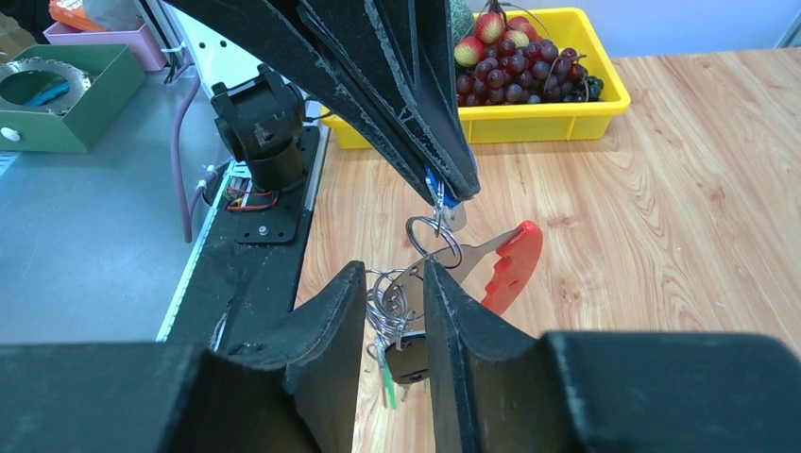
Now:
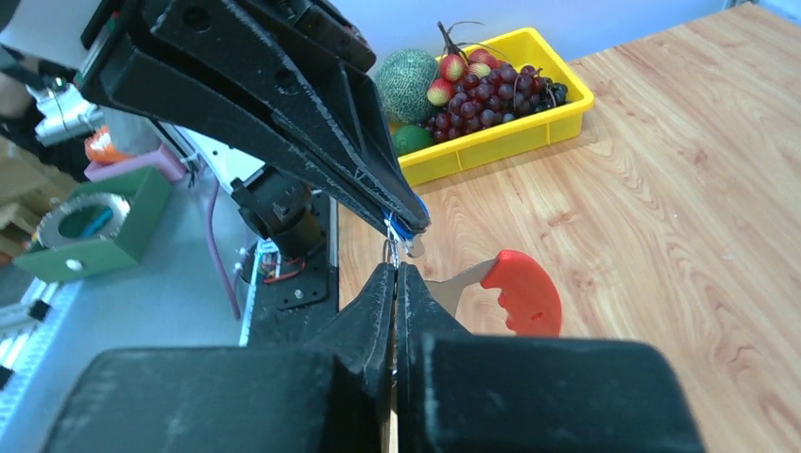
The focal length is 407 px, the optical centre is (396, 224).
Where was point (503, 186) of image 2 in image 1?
[509, 171]
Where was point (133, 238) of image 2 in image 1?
[87, 122]
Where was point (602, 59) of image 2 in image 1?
[642, 65]
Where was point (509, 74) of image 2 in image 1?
[550, 51]
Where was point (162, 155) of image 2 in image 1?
[142, 37]
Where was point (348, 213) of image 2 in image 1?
[336, 157]
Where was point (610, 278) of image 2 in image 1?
[598, 297]
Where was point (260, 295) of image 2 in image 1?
[219, 222]
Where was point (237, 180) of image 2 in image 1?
[221, 85]
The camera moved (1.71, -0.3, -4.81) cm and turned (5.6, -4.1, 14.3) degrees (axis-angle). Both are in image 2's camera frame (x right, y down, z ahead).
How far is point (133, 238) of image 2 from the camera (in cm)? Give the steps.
Same point in image 1: (87, 122)
Lens distortion: small
Without the rotation = (87, 122) rotated by (-5.6, 4.1, -14.3) degrees = (124, 238)
Disparity in x = 124 - 133 = -9 px, too small to triangulate
Depth: about 67.0 cm
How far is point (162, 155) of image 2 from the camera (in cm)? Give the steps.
Same point in image 1: (142, 37)
Lens distortion: small
Without the rotation = (142, 37) rotated by (-5.6, 4.1, -14.3) degrees = (157, 149)
Disparity in y = 149 - 155 = -6 px, too small to triangulate
Depth: about 76.2 cm
